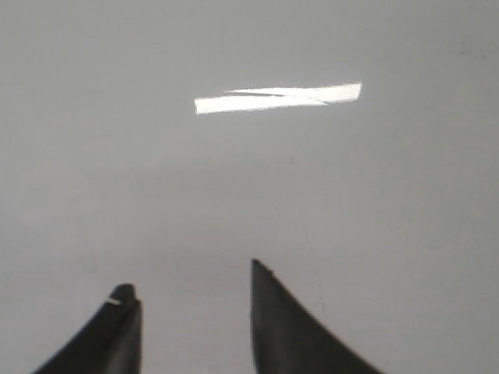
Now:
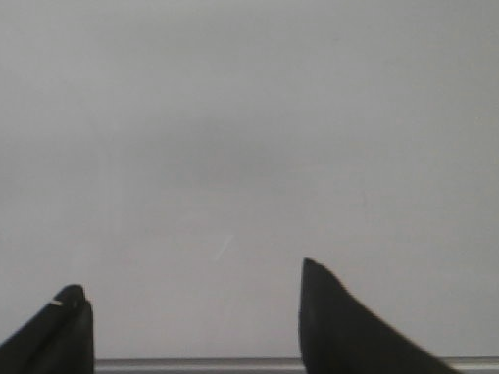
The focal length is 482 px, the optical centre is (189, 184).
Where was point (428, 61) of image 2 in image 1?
[367, 186]
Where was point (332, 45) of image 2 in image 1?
[288, 170]
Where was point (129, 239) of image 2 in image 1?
hidden
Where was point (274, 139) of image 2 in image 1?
[241, 248]
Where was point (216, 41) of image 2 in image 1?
[191, 163]
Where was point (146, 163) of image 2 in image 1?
[126, 267]
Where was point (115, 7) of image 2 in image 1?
[109, 133]
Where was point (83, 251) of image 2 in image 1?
hidden
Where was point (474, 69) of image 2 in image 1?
[404, 194]
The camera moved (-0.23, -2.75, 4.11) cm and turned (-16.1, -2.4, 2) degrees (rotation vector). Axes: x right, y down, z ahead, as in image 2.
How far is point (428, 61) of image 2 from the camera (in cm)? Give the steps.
In image 1: (367, 186)
Lens distortion: small
Without the rotation = (367, 186) rotated by (16.1, 2.4, -2) degrees = (396, 39)
Parallax in x = 396 - 428 = -32 px
Pixels from centre = 396 - 189 = 207 px
Depth = (focal length * move right - pixels from centre * move ahead) / parallax = (482 * (-0.23) - 207 * 4.11) / (-32) = (-110.86 - 850.77) / (-32) = -961.63 / (-32) = 30.1 cm
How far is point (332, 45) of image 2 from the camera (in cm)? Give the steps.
In image 1: (288, 170)
Lens distortion: small
Without the rotation = (288, 170) rotated by (16.1, 2.4, -2) degrees = (312, 25)
Parallax in x = 312 - 332 = -20 px
Pixels from centre = 312 - 189 = 123 px
Depth = (focal length * move right - pixels from centre * move ahead) / parallax = (482 * (-0.23) - 123 * 4.11) / (-20) = (-110.86 - 505.53) / (-20) = -616.39 / (-20) = 30.8 cm
